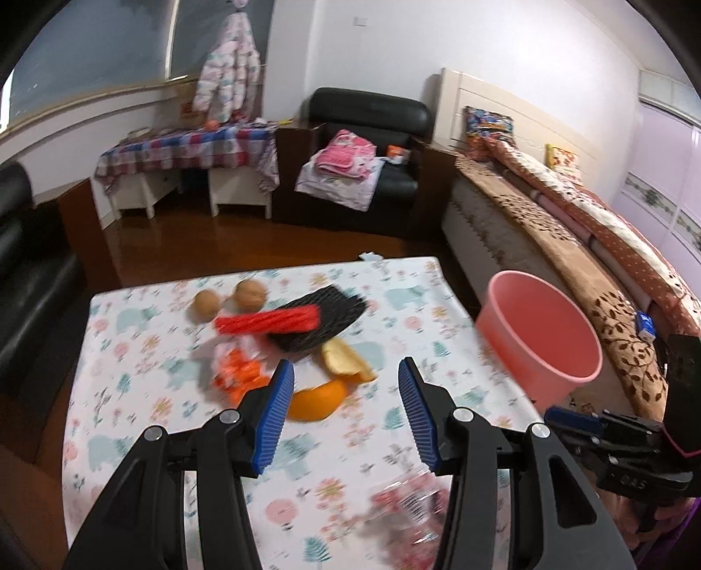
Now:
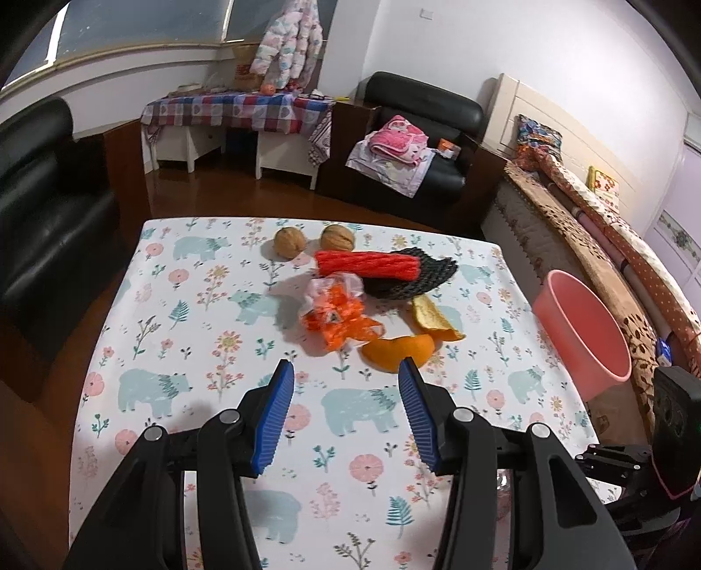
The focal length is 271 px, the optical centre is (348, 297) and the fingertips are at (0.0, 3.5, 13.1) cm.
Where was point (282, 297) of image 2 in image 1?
[202, 360]
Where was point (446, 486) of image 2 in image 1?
[363, 527]
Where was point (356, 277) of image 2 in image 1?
[252, 338]
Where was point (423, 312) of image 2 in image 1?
[334, 356]
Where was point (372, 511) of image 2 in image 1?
[289, 548]
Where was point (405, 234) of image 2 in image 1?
[325, 270]
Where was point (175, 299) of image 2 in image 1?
[119, 371]
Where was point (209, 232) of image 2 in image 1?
[142, 303]
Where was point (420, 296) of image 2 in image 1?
[330, 340]
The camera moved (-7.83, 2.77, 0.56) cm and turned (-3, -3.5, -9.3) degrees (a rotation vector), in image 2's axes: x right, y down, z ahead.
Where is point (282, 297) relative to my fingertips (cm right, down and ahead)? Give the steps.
Same point in image 1: (202, 360)
Lens distortion: too large to triangulate
Depth ≈ 24.7 cm
Right of the camera = (x − centre x) × depth / focal length = (282 − 348) × 24.7 / 271 = -6.0 cm
Down from the camera = (y − centre y) × depth / focal length = (297 − 297) × 24.7 / 271 = 0.0 cm
From the fingertips = (right, down, depth) − fingertips = (-6.0, 0.0, 24.7) − (0.0, 3.5, 13.1) = (-6.0, -3.5, 11.6) cm
Between the fingers? no
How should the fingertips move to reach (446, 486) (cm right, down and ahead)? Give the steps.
Same point in image 1: (363, 527)
Lens distortion: too large to triangulate
Depth ≈ 15.3 cm
Right of the camera ≈ 7.2 cm
Down from the camera ≈ 13.8 cm
From the fingertips = (right, down, depth) − fingertips = (7.2, 13.8, 15.3) − (0.0, 3.5, 13.1) = (7.2, 10.3, 2.2) cm
Between the fingers? no
